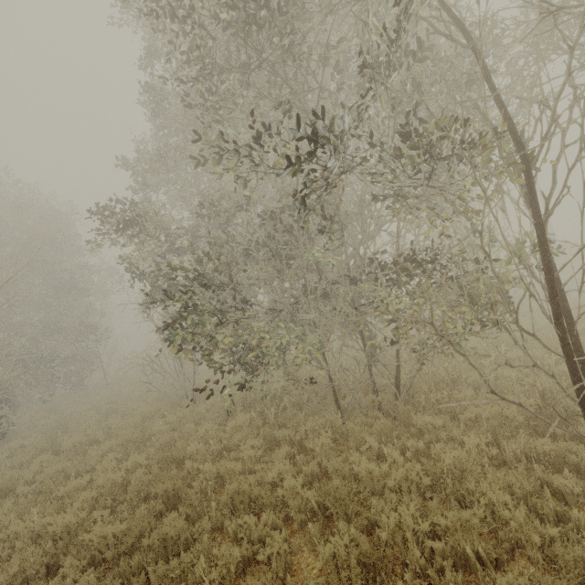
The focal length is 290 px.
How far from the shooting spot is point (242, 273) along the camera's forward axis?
9.07 metres

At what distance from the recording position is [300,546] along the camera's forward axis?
435 cm

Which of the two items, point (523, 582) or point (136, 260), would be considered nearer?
point (523, 582)

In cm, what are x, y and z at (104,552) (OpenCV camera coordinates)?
(-313, 433, 487)

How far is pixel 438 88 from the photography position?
7.36m

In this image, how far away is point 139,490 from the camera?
6172mm

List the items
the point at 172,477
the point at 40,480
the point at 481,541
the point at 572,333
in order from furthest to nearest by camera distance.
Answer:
the point at 40,480 → the point at 172,477 → the point at 572,333 → the point at 481,541

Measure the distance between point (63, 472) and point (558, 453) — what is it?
11378 millimetres

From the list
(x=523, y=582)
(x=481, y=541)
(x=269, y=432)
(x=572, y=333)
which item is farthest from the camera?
(x=269, y=432)

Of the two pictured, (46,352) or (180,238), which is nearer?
(180,238)

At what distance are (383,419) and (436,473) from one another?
1516 millimetres

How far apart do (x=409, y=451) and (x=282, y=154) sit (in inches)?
229

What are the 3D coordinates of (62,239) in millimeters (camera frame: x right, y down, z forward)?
(-15903, -3636, 20234)

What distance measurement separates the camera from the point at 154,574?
385cm

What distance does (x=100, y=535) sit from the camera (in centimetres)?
477

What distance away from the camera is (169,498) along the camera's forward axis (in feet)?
19.7

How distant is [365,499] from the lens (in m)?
4.80

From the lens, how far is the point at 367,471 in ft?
16.2

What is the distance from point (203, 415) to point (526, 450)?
9.10 m

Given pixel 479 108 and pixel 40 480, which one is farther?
pixel 40 480

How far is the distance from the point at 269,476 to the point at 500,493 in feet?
11.8

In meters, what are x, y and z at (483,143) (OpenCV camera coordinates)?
(2.90, -2.28, 4.46)
